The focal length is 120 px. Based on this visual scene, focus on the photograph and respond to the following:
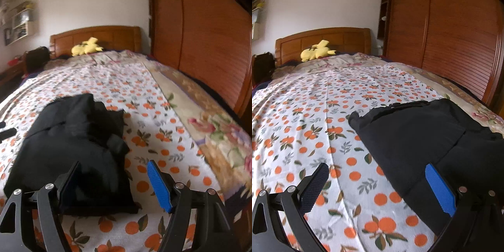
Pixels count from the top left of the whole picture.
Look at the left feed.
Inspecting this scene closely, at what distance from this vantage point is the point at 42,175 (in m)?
0.128

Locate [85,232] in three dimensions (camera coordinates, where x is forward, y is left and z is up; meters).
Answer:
(0.123, 0.060, -0.166)

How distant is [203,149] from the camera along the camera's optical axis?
9.56 inches

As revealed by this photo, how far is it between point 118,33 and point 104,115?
192.4 centimetres

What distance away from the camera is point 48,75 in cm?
90.5

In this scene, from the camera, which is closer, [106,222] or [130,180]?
[106,222]

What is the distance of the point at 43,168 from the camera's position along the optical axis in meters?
0.136

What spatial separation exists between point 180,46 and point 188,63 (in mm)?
211

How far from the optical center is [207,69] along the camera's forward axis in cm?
58.5

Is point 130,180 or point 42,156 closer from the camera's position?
point 42,156

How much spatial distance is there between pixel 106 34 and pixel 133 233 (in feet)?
6.955

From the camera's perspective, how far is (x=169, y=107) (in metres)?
0.417

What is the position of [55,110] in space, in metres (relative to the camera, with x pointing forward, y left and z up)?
(0.235, 0.159, 0.036)

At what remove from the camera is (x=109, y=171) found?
138 millimetres

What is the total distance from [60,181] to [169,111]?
0.396 meters

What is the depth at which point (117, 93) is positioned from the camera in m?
0.525

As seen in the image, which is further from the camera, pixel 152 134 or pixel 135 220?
pixel 152 134
